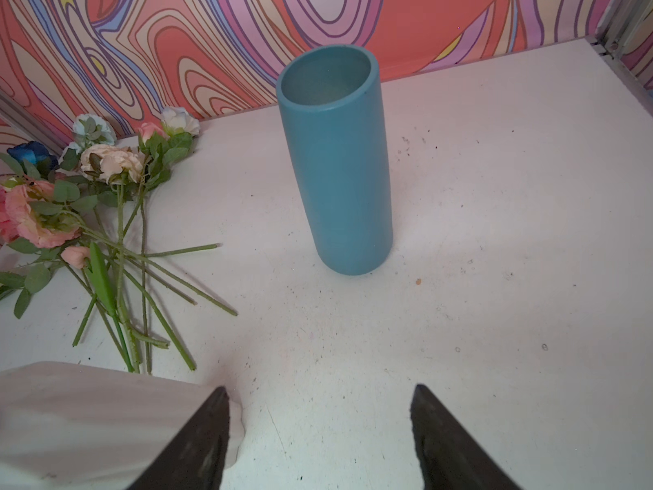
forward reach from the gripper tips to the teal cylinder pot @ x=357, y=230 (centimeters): 18.6
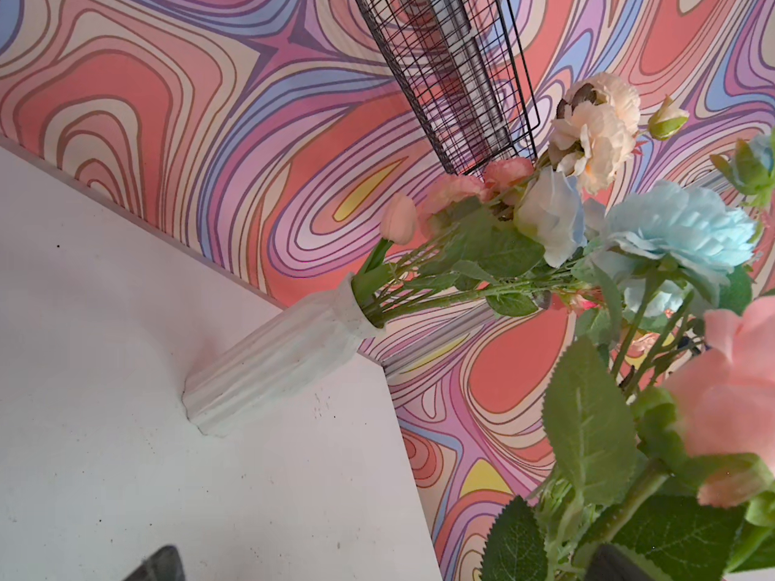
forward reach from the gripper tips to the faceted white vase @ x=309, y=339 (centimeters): 30.2
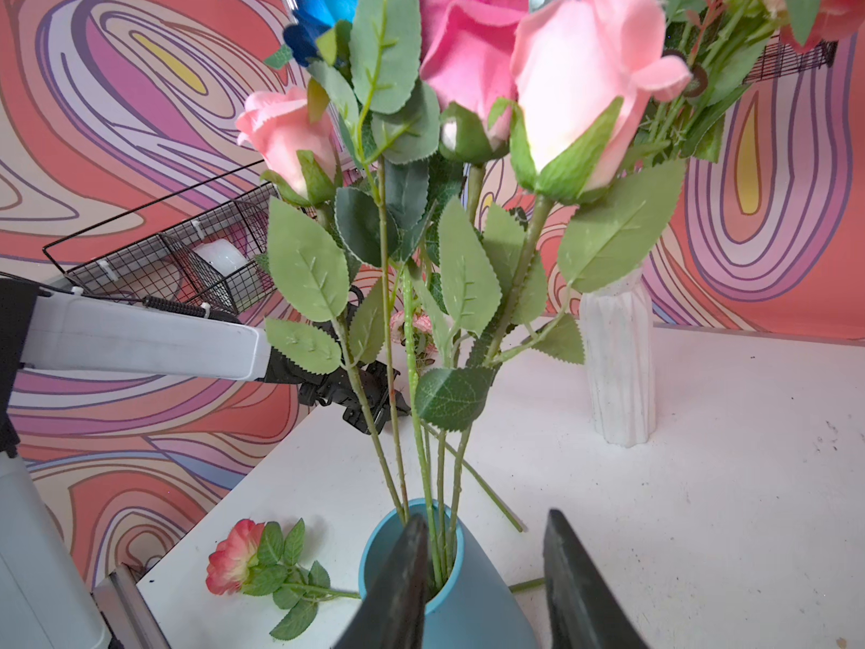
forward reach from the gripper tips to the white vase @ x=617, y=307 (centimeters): 29.8
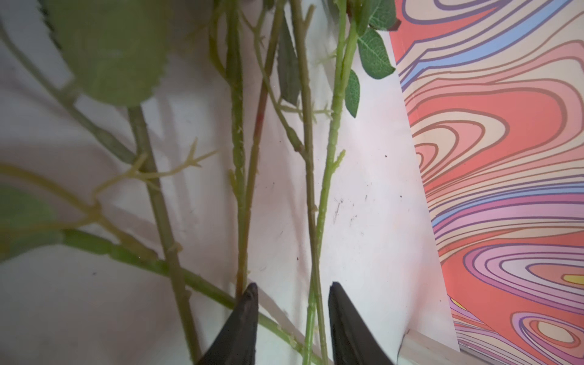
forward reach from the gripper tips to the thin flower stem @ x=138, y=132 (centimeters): 1.4
